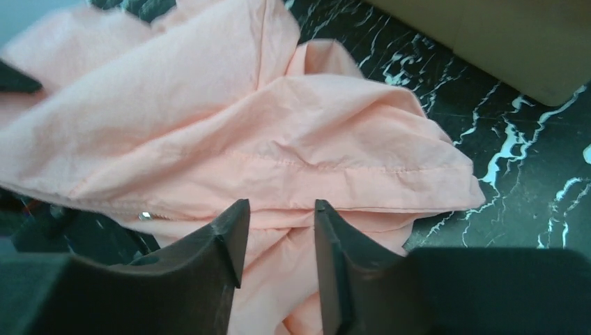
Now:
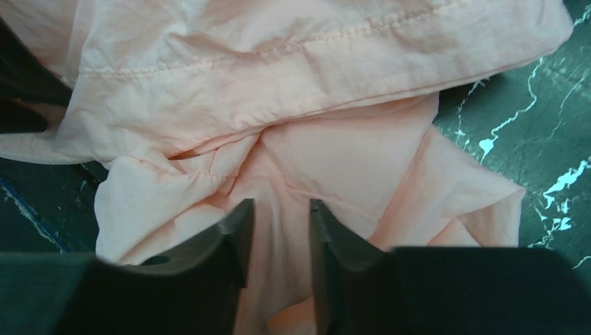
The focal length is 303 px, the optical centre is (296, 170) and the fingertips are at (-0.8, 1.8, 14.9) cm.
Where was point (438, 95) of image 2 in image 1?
[412, 224]
